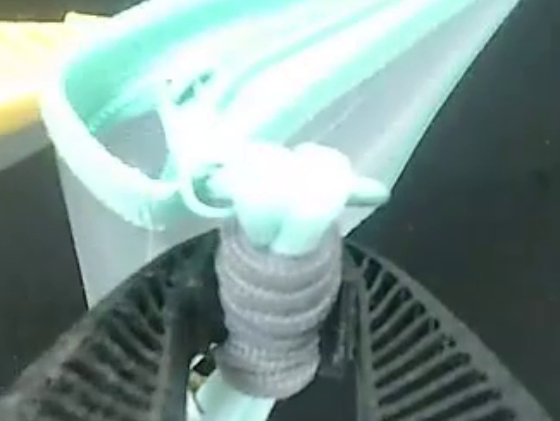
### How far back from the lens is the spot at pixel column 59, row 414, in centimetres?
9.5 centimetres

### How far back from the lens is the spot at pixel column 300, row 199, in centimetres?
11.0 centimetres

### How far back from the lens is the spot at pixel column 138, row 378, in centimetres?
10.1 centimetres

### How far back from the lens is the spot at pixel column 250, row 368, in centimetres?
12.6 centimetres

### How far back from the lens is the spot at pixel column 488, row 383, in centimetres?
9.8 centimetres

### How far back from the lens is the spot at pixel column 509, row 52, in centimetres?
37.1 centimetres

